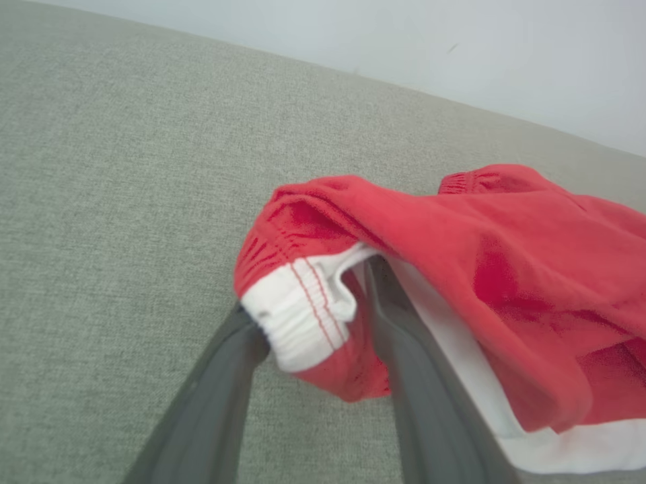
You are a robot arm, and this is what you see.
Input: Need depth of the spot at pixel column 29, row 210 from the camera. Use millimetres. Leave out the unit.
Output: 145
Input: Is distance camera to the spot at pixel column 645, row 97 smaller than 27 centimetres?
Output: no
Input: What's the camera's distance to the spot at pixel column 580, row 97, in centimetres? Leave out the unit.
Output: 50.8
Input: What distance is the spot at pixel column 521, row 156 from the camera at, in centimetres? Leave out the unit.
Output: 30.2
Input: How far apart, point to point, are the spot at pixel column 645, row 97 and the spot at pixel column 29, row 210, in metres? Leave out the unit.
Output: 0.778
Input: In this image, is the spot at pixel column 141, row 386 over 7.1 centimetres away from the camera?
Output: yes
